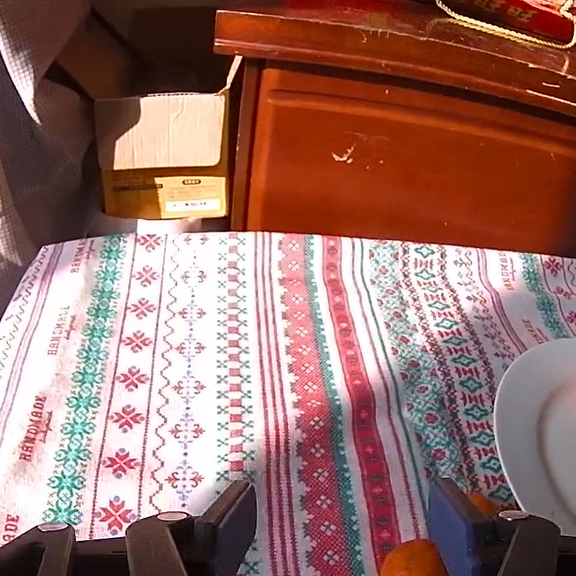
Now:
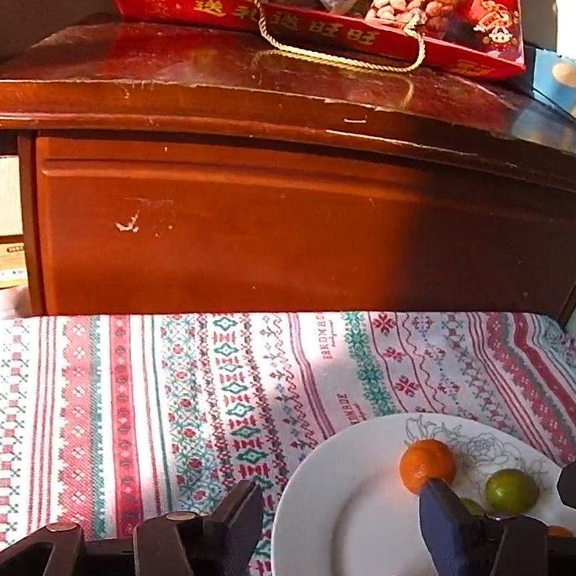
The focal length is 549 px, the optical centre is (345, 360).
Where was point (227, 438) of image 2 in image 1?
[440, 345]
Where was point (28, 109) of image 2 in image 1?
[269, 41]
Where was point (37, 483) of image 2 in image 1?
[268, 373]
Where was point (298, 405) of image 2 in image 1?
[493, 324]
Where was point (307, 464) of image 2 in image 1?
[511, 371]
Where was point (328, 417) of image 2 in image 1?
[519, 336]
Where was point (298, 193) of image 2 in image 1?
[494, 143]
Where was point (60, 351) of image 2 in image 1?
[275, 263]
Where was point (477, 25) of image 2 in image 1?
out of view
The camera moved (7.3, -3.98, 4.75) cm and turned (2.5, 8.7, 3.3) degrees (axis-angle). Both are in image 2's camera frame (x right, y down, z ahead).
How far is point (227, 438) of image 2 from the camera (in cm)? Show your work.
In image 1: (440, 345)
Lens distortion: small
Without the rotation = (440, 345) rotated by (-2.5, -8.7, -3.3) degrees = (355, 366)
Parallax in x = 355 - 227 = 128 px
Pixels from centre = 355 - 345 = 10 px
Depth = (focal length · move right - pixels from centre · move ahead) / parallax = (549 · 7.3 - 10 · 4.75) / 128 = (4007.7 - 47.5) / 128 = 3960.2 / 128 = 30.9 cm
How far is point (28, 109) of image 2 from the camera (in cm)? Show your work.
In image 1: (269, 41)
Lens distortion: too large to triangulate
Depth by eye ≈ 24.4 cm
